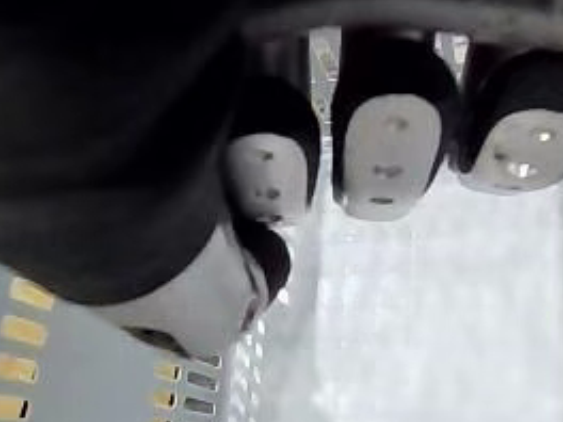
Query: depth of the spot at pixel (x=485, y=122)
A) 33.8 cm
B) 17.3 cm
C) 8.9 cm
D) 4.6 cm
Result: C
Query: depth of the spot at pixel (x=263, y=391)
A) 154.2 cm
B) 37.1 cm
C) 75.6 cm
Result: B
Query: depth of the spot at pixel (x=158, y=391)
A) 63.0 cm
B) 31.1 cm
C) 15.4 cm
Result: B
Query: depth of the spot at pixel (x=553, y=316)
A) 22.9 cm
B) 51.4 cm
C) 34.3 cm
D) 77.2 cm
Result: C
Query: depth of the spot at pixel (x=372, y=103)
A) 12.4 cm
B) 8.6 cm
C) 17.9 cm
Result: B
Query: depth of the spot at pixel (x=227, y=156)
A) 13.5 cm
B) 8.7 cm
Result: B
